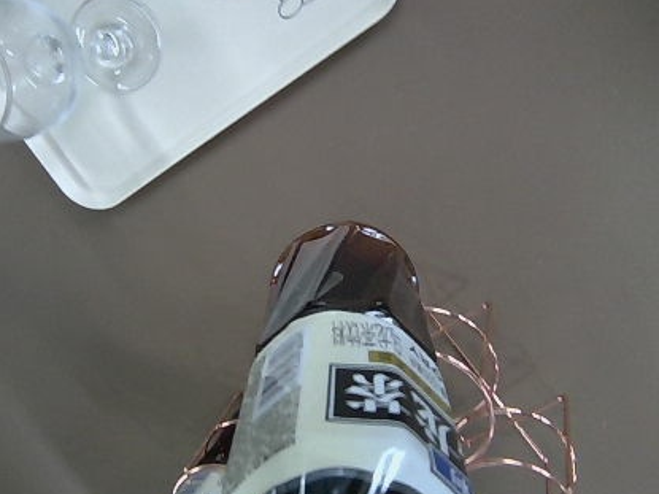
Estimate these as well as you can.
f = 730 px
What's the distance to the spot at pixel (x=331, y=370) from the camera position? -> 23.4 cm.
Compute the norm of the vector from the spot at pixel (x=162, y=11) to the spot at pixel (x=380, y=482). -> 42.3 cm.
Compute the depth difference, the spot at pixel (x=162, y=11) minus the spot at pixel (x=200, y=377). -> -10.5 cm.
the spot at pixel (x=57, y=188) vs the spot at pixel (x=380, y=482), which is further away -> The spot at pixel (x=57, y=188).
